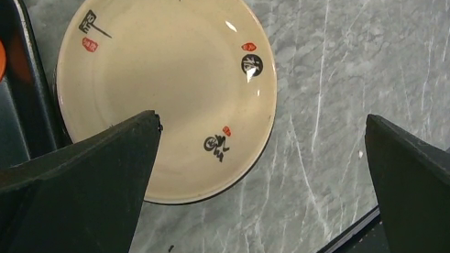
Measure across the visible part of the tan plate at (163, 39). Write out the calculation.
Actual span ~ 15.3 cm
Opposite edges: (80, 8), (261, 152)
Span in pixels = sqrt((261 - 80)**2 + (152 - 8)**2) = 231 px
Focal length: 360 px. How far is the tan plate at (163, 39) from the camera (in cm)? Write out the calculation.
Depth = focal length * actual span / span in pixels = 360 * 15.3 / 231 = 23.8 cm
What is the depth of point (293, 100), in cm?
35.0
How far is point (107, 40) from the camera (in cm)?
21.7
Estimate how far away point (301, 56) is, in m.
0.357
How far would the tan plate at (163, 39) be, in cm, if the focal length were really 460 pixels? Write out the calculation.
Depth = focal length * actual span / span in pixels = 460 * 15.3 / 231 = 30.5 cm
